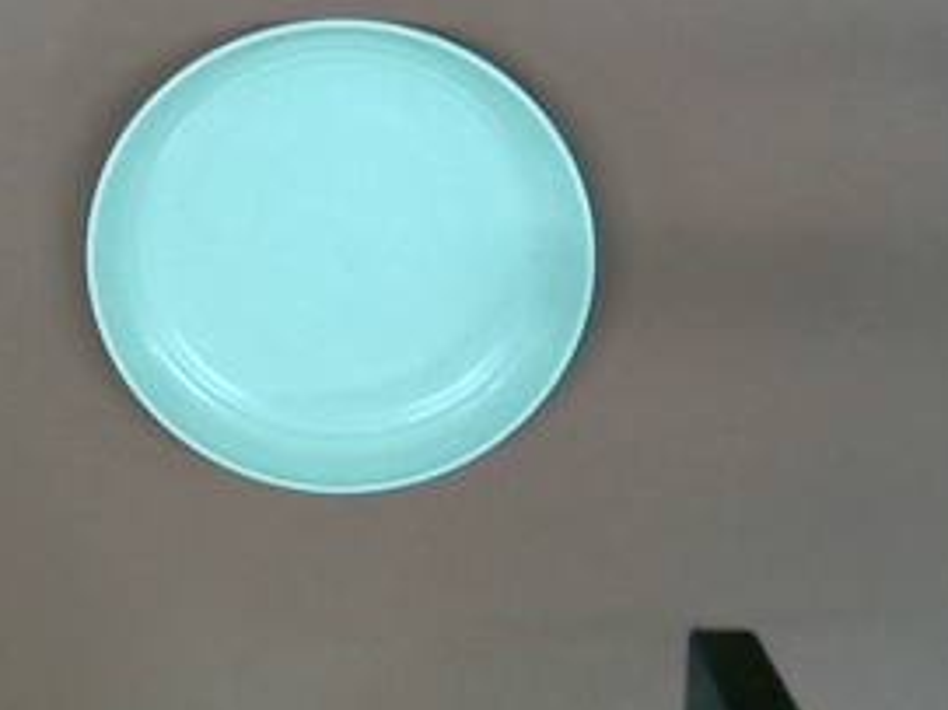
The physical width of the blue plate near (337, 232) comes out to 19.7 centimeters.
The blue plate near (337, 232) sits 54.6 centimeters from the camera.
